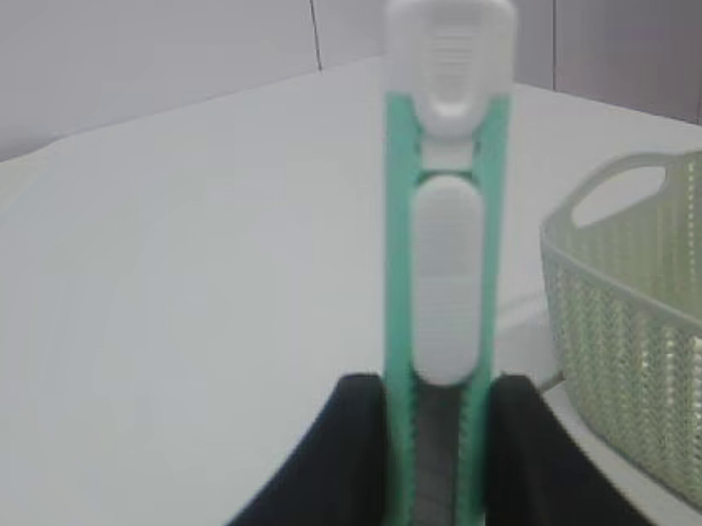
Using depth, how far is the point at (629,227) from the point at (699,111)? (in millimetres) Format: JSON
Answer: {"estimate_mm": 1191}
Using depth, how far is the point at (161,23) from the point at (403,374)? (in millimetres) Format: JSON
Answer: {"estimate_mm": 799}
Using depth, how far is the point at (9,339) from the point at (524,37)? (in millimetres) Format: JSON
Answer: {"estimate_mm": 855}
The point at (403,374) or the point at (161,23): which one is farther away from the camera? Format: JSON
Answer: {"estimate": "point at (161,23)"}
Am I right that the point at (629,227) is closer to the camera than the point at (699,111), or not? Format: JSON
Answer: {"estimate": true}
If I'm looking through this camera, how far away is the point at (9,339)? (in millimetres) Format: JSON
Answer: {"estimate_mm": 495}
Guess how far the point at (540,437) is from the lens. (in millimetres) Format: JSON
Answer: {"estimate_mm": 97}
From this vantage point, how far off is the point at (524,37)? (in millimetres) Format: JSON
Answer: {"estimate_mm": 1130}
